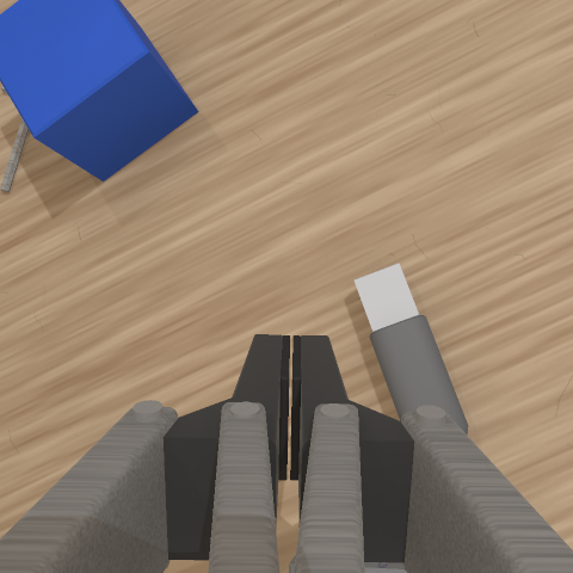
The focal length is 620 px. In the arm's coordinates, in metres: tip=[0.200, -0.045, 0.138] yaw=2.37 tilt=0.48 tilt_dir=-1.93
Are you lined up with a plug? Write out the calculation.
Plug: at (406, 346)
Going straight down, the gripper lands at: (331, 382)
Gap right in the image ≈ 0.024 m
Gap up in the image ≈ 0.011 m
Image right, in the arm's axes = (cos(yaw), sin(yaw)) = (cos(2.37), sin(2.37)) = (-0.717, 0.697)
Image up, in the arm's axes = (-sin(yaw), cos(yaw)) = (-0.697, -0.717)
Move = gap right × image right + gap up × image up = 0.024 × (-0.717, 0.697) + 0.011 × (-0.697, -0.717) = (-0.025, 0.009) m
New position = tip + move = (0.200, -0.045) + (-0.025, 0.009) = (0.175, -0.036) m
Distance to move = √((-0.025)² + 0.009²) = 0.027 m
Lined up (within 0.02 m)? 0.027 ≥ 0.02, so no
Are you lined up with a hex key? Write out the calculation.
Hex key: at (14, 155)
Going straight down, the gripper lands at: (331, 382)
Gap right in the image ≈ -0.120 m
Gap up in the image ≈ 0.082 m
Image right, in the arm's axes = (cos(yaw), sin(yaw)) = (cos(2.37), sin(2.37)) = (-0.717, 0.697)
Image up, in the arm's axes = (-sin(yaw), cos(yaw)) = (-0.697, -0.717)
Move = gap right × image right + gap up × image up = -0.120 × (-0.717, 0.697) + 0.082 × (-0.697, -0.717) = (0.029, -0.142) m
New position = tip + move = (0.200, -0.045) + (0.029, -0.142) = (0.229, -0.187) m
Distance to move = √(0.029² + (-0.142)²) = 0.145 m
Lined up (within 0.02 m)? 0.145 ≥ 0.02, so no
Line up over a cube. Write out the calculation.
Cube: at (85, 80)
Going straight down, the gripper lands at: (331, 382)
Gap right in the image ≈ -0.069 m
Gap up in the image ≈ 0.088 m
Image right, in the arm's axes = (cos(yaw), sin(yaw)) = (cos(2.37), sin(2.37)) = (-0.717, 0.697)
Image up, in the arm's axes = (-sin(yaw), cos(yaw)) = (-0.697, -0.717)
Move = gap right × image right + gap up × image up = -0.069 × (-0.717, 0.697) + 0.088 × (-0.697, -0.717) = (-0.012, -0.111) m
New position = tip + move = (0.200, -0.045) + (-0.012, -0.111) = (0.188, -0.156) m
Distance to move = √((-0.012)² + (-0.111)²) = 0.112 m
Lined up before moving (within 0.02 m)? 0.112 ≥ 0.02, so no
